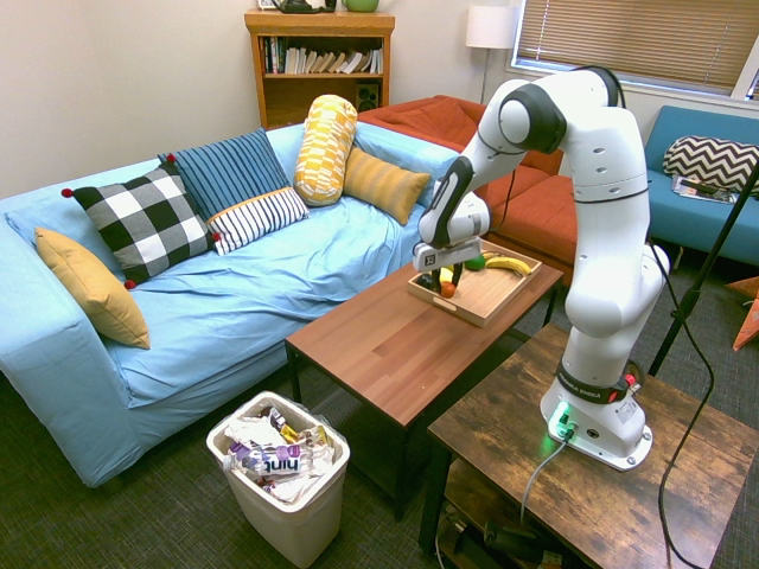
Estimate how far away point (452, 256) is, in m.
1.299
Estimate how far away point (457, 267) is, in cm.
133.6
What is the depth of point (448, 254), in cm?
129.0
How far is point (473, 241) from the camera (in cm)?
130.1
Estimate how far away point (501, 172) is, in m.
0.961
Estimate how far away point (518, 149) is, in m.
0.923
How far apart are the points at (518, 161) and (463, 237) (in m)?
0.234
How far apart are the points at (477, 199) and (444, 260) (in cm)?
22.1
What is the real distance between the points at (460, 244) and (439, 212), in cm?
24.6
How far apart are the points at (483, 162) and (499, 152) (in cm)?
4.0
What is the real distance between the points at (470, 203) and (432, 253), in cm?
19.9
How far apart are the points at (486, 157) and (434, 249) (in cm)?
36.5
